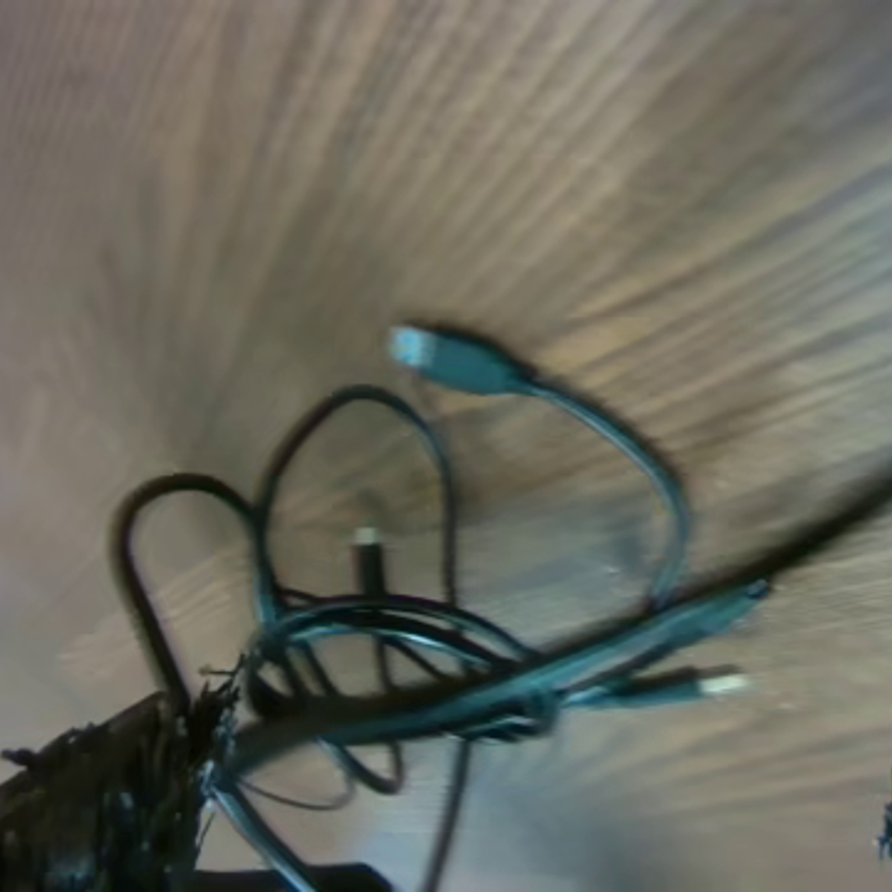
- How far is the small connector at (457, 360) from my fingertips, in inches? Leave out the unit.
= 6.8
